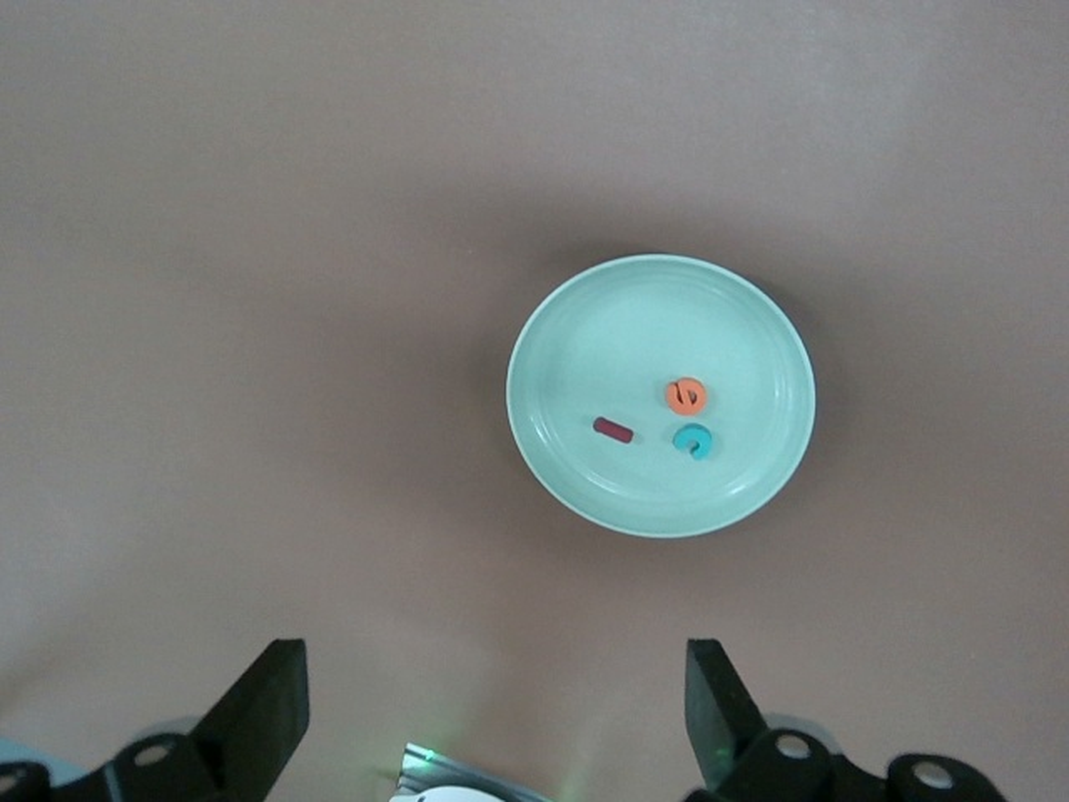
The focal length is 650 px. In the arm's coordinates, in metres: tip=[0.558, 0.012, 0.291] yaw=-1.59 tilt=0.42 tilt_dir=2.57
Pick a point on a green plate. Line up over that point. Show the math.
Green plate: at (637, 324)
Spot straight below the gripper: (625, 314)
Gap right in the image ≈ 0.008 m
Gap up in the image ≈ -0.007 m
Image right, in the arm's axes = (cos(yaw), sin(yaw)) = (cos(-1.59), sin(-1.59)) = (-0.019, -1.000)
Image up, in the arm's axes = (-sin(yaw), cos(yaw)) = (1.000, -0.019)
Move = gap right × image right + gap up × image up = 0.008 × (-0.019, -1.000) + (-0.007) × (1.000, -0.019) = (-0.007, -0.008) m
Goal = tip + move = (0.558, 0.012) + (-0.007, -0.008) = (0.551, 0.004) m
Length of the move = √((-0.007)² + (-0.008)²) = 0.011 m
Already lined up (within 0.02 m)? 0.011 < 0.02, so yes
